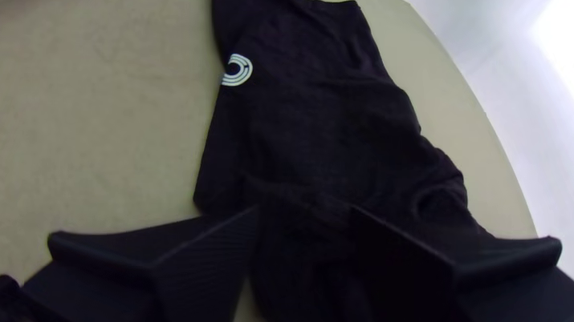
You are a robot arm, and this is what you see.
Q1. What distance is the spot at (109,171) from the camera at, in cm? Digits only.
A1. 13.0

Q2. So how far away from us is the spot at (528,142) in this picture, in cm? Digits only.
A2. 37.4

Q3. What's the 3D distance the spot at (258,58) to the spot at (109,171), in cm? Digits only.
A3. 13.1

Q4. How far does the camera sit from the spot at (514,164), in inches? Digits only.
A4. 15.7

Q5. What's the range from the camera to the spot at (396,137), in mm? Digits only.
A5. 178

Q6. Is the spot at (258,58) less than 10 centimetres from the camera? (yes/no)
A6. no

